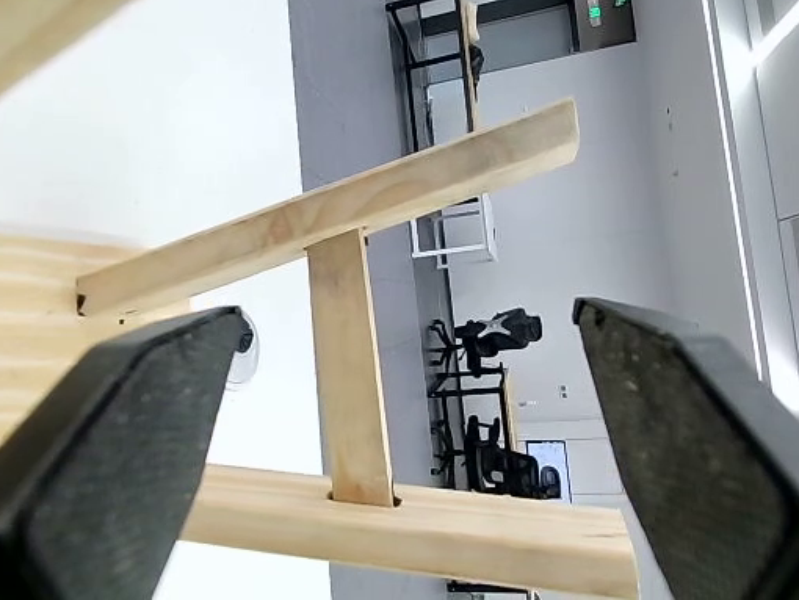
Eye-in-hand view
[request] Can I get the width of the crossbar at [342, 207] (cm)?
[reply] 2.0 cm
